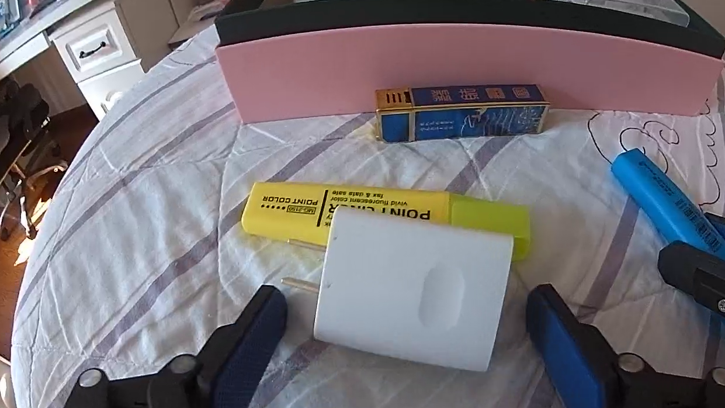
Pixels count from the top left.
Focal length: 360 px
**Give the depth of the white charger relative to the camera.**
~3.6 inches

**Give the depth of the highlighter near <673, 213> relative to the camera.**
~4.6 inches

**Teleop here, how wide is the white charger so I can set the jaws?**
~1.9 inches

